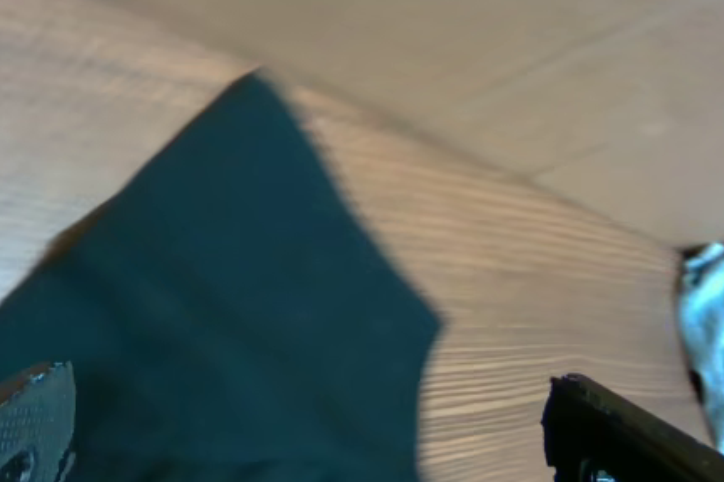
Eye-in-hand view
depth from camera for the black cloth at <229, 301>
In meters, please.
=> 0.205m.
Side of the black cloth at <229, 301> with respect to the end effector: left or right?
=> Left.
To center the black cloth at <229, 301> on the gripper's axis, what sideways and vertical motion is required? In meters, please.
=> 0.031m left, 0.052m down.
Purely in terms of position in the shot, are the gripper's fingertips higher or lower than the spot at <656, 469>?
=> Higher.
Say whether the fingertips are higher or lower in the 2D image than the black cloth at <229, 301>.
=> Lower.
